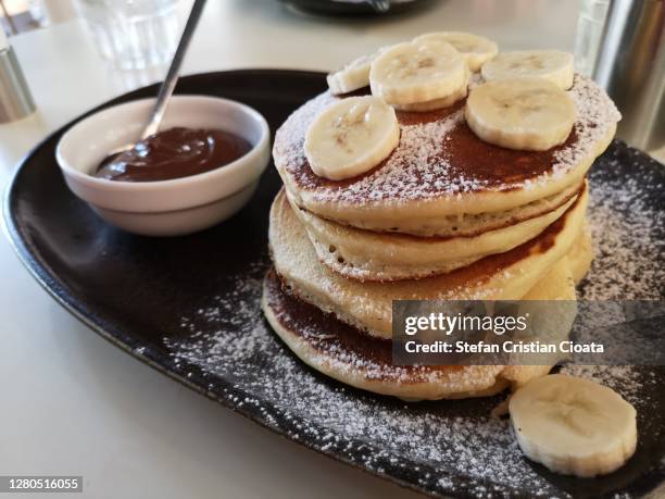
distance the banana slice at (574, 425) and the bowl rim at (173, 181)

162 millimetres.

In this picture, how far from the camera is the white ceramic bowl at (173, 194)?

326 millimetres.

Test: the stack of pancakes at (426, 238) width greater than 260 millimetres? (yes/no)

No.

